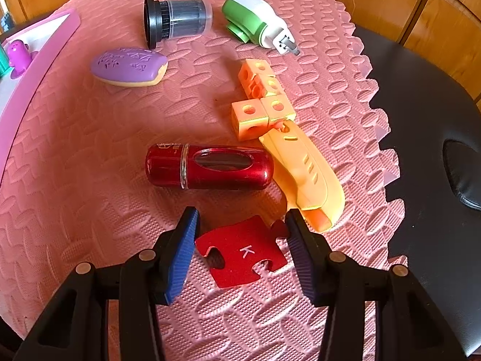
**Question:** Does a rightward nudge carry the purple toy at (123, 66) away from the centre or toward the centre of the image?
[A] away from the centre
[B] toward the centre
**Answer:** [B] toward the centre

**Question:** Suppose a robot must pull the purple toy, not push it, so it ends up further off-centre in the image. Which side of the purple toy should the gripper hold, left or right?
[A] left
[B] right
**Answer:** [A] left

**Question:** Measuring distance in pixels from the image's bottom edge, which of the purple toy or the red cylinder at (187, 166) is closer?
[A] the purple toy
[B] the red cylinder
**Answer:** [B] the red cylinder

